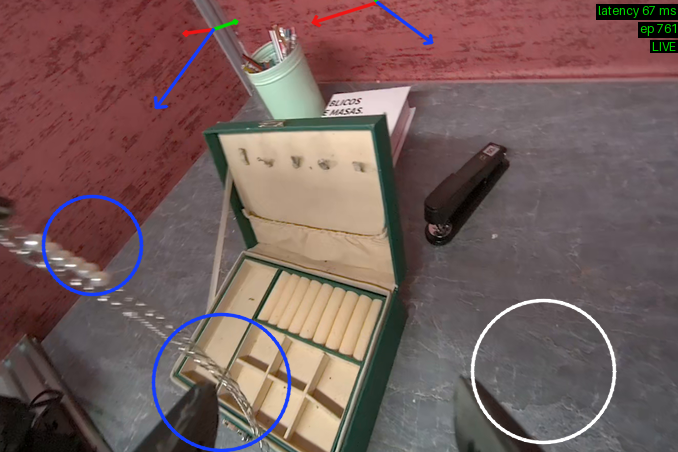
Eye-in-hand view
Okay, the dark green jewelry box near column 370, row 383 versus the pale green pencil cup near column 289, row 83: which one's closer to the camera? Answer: The dark green jewelry box.
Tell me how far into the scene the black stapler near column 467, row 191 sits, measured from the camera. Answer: 43.4 cm.
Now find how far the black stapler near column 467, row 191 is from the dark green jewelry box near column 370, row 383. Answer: 24.3 cm.
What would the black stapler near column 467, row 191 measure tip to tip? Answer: 14.8 cm.
